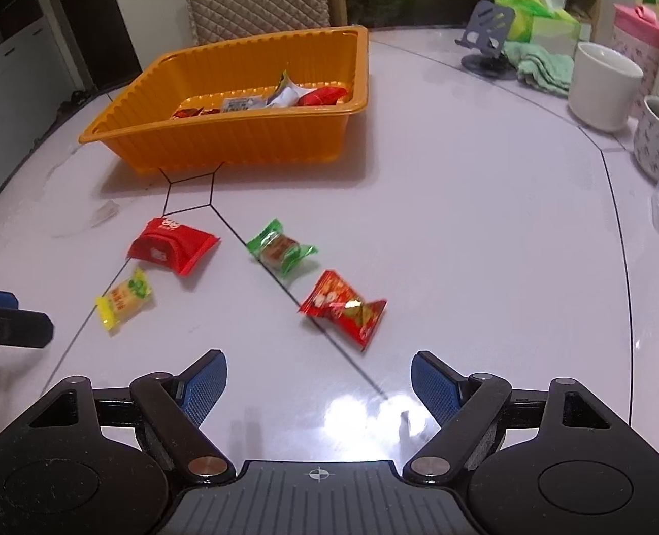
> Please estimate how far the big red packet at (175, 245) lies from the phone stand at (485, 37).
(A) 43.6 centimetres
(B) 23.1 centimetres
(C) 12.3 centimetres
(A)
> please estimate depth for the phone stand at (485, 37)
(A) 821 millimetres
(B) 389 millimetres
(B)
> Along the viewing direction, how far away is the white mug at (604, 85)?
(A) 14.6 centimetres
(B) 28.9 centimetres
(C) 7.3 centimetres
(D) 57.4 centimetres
(B)
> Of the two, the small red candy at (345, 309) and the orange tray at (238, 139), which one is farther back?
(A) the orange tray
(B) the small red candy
(A)
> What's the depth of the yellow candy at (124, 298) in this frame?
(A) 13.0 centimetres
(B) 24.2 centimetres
(B)
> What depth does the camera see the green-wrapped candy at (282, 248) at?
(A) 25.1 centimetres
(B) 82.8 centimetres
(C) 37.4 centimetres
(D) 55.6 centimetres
(A)
